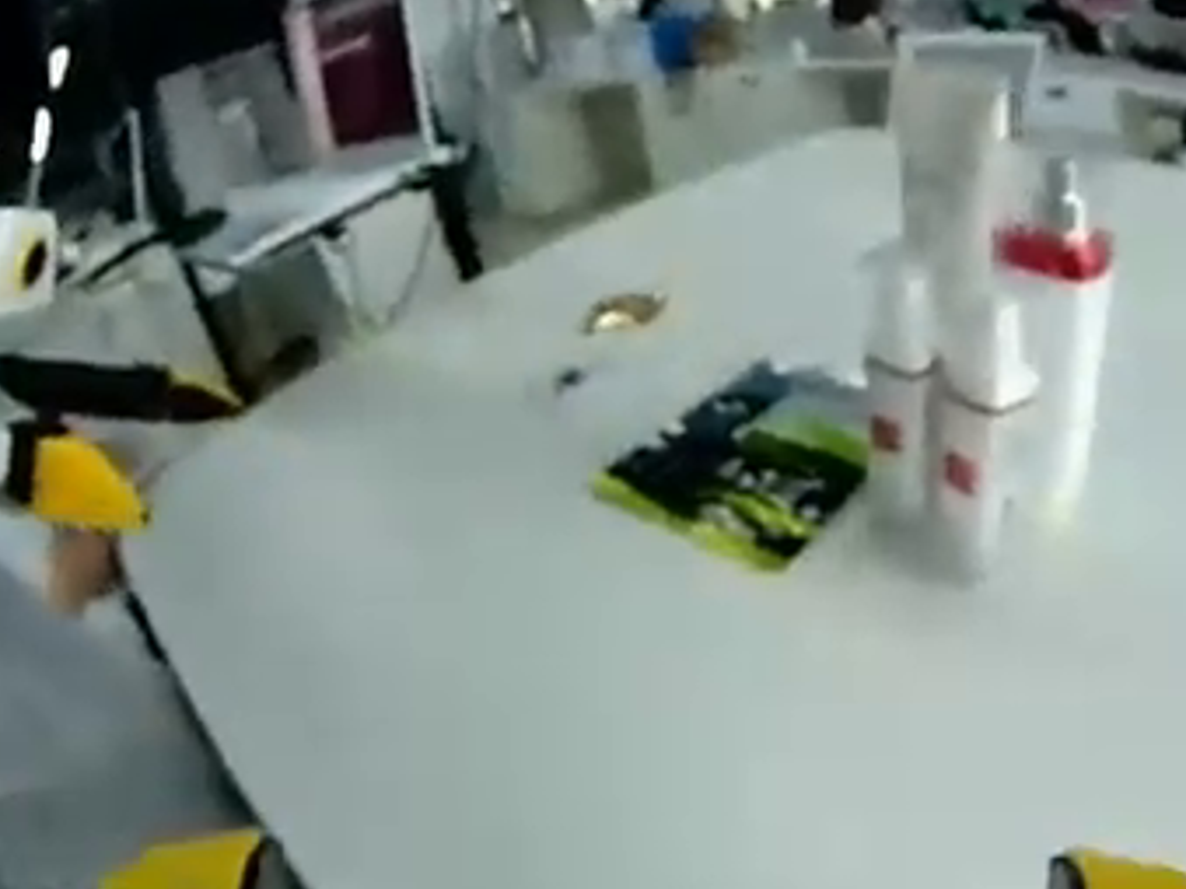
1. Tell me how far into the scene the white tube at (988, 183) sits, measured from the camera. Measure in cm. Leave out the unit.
22.5
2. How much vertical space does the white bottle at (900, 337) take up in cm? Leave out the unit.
11.6
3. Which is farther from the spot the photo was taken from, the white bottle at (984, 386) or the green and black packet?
green and black packet
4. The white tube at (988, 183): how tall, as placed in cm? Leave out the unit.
17.4
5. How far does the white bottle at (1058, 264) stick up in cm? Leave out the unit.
13.4
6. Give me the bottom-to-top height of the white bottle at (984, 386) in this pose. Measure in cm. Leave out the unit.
10.8
